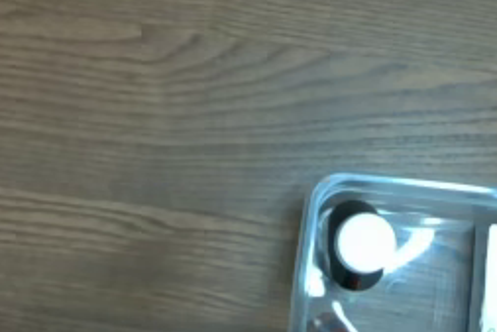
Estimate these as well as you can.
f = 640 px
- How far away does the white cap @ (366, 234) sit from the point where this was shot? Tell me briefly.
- Depth: 31.9 centimetres.
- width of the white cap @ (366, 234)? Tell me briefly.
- I'd say 3.0 centimetres.
